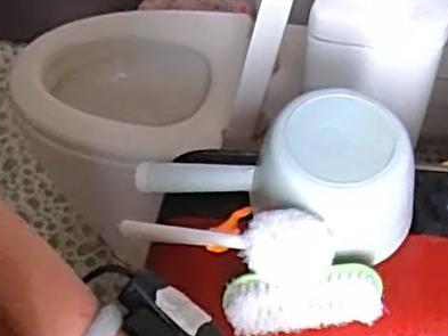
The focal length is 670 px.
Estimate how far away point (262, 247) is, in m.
0.55
